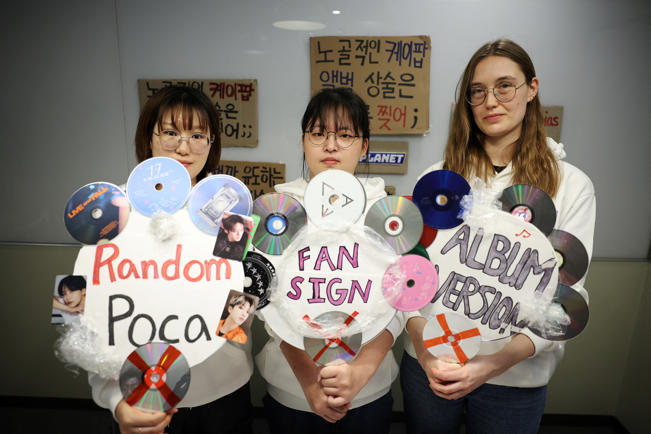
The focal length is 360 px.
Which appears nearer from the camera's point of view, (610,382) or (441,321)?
(441,321)

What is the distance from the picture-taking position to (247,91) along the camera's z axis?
5.06 feet

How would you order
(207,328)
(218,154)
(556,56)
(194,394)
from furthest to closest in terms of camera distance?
1. (556,56)
2. (218,154)
3. (194,394)
4. (207,328)

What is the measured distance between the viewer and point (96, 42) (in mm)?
1539

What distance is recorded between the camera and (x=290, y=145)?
1.60m

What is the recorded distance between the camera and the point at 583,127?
5.02 ft

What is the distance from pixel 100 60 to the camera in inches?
61.1

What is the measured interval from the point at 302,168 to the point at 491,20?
99cm

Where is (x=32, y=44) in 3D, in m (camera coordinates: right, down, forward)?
(-1.26, -0.75, 1.54)

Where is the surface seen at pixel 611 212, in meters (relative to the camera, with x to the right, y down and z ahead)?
(1.27, -0.02, 1.59)

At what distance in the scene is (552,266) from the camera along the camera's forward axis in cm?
66

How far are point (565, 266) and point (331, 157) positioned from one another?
21.2 inches

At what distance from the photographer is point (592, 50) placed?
1476 mm

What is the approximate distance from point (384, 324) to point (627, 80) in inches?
63.1

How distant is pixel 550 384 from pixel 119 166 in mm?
2241

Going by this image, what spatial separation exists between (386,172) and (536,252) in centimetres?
98

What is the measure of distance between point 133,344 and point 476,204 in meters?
0.67

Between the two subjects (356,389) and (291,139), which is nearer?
(356,389)

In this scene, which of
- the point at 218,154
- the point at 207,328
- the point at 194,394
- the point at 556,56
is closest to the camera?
the point at 207,328

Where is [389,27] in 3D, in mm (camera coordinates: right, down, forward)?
(268, -789, 1484)

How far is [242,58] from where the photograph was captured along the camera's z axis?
1.53m

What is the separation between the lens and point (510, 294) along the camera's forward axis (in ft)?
2.23

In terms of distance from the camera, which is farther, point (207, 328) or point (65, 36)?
point (65, 36)
